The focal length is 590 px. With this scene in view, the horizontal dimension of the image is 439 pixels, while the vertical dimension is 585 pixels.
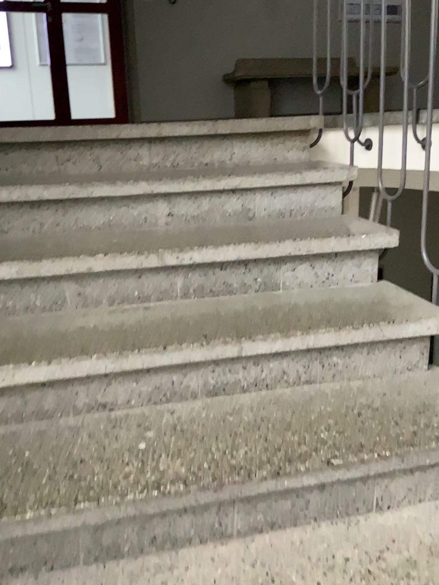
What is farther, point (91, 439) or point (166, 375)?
point (166, 375)

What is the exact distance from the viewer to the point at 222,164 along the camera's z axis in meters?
2.16

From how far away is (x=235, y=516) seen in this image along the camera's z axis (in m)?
1.20

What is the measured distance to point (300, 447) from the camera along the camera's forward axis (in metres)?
1.26

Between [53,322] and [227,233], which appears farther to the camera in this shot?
[227,233]

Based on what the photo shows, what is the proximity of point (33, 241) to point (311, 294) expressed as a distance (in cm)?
84

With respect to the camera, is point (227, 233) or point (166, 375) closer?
point (166, 375)

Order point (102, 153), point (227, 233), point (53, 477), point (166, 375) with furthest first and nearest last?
point (102, 153) → point (227, 233) → point (166, 375) → point (53, 477)

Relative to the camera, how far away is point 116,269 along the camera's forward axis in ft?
5.23

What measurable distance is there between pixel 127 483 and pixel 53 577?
224 mm

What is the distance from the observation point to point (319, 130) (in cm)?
219

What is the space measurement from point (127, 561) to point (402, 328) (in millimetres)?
833

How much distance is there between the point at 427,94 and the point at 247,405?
92cm

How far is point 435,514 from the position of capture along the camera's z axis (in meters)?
1.29

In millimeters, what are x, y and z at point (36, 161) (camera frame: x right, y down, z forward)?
(-631, -452, 2012)

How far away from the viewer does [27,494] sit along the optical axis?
3.65 ft

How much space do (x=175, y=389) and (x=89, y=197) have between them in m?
0.75

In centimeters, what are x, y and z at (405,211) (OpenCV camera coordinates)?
(53, -23, 169)

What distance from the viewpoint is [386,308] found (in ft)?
5.20

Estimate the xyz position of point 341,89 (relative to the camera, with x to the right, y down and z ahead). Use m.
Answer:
(0.43, -0.71, 2.06)

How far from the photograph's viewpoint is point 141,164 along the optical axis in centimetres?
209

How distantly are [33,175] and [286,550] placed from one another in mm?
1383

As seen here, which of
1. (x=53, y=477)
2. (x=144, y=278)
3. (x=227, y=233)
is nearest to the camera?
(x=53, y=477)
